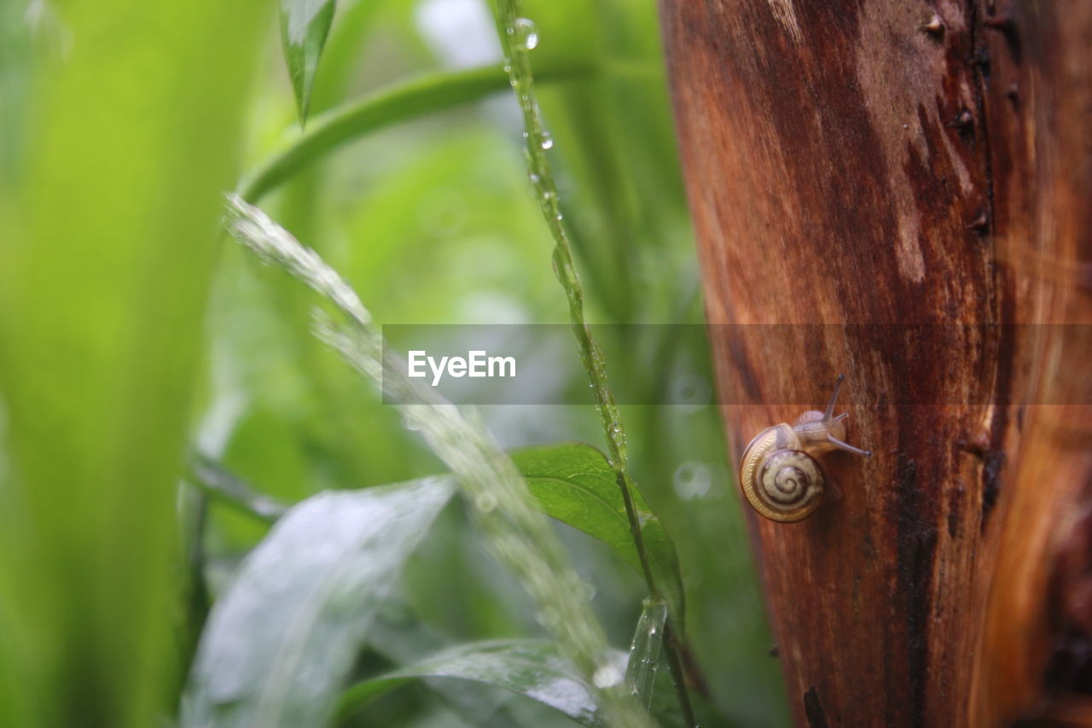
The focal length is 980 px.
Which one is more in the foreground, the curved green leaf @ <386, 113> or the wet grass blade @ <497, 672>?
the wet grass blade

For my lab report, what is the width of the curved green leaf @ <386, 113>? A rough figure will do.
8 millimetres

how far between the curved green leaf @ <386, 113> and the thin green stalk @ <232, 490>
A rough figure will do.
88 millimetres

